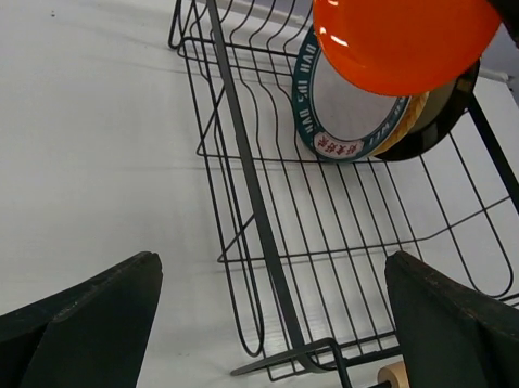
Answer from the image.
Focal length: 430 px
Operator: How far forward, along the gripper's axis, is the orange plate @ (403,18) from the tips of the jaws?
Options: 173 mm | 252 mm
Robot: 252 mm
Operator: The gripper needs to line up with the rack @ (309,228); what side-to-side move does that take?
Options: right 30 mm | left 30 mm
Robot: right 30 mm
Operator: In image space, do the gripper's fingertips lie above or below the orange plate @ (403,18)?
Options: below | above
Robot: below
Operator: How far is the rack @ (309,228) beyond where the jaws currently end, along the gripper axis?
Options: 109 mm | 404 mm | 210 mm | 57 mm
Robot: 210 mm
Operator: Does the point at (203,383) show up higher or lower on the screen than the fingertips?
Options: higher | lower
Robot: lower
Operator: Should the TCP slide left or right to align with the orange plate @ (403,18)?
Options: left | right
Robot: right
